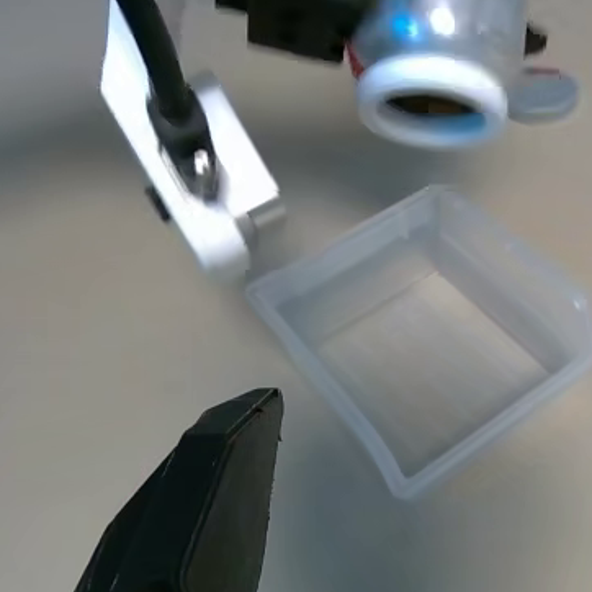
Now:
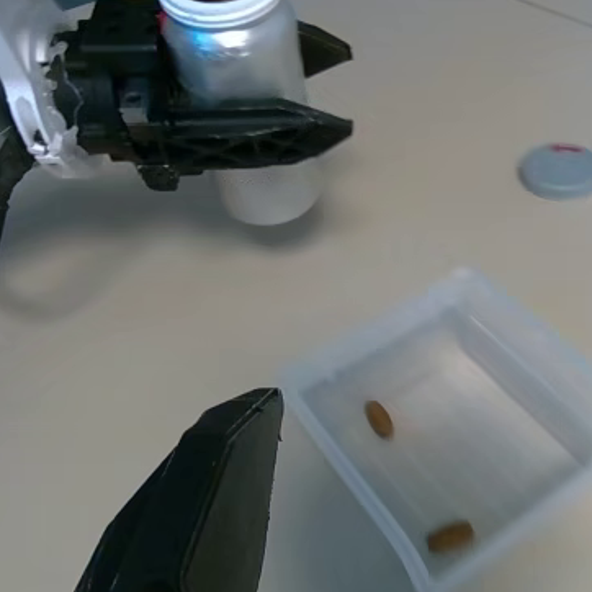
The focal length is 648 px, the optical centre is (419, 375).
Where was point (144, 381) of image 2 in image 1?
[119, 304]
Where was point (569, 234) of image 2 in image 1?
[543, 155]
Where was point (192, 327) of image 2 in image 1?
[166, 251]
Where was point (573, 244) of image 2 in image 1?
[546, 165]
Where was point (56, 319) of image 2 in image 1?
[27, 246]
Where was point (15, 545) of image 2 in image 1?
out of view
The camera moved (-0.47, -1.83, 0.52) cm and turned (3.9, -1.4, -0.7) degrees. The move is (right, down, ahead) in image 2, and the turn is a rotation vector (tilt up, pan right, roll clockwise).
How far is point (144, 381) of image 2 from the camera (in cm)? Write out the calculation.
In image 1: (119, 304)
Lens distortion: small
With the camera's turn undone = (119, 304) rotated by (-3.9, 1.4, 0.7) degrees = (140, 345)
Disparity in y = 345 - 381 = -36 px
Pixels from centre = 345 - 375 = -30 px
Depth = (focal length · move down - pixels from centre · move ahead) / disparity = (648 · (-1.83) - (-30) · 0.52) / (-36) = (-1185.84 - (-15.6)) / (-36) = -1170.24 / (-36) = 32.5 cm
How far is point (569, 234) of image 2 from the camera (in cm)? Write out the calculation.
In image 1: (543, 155)
Lens distortion: small
With the camera's turn undone = (543, 155) rotated by (-3.9, 1.4, 0.7) degrees = (559, 204)
Disparity in y = 204 - 234 = -30 px
Pixels from centre = 204 - 375 = -171 px
Depth = (focal length · move down - pixels from centre · move ahead) / disparity = (648 · (-1.83) - (-171) · 0.52) / (-30) = (-1185.84 - (-88.92)) / (-30) = -1096.92 / (-30) = 36.6 cm
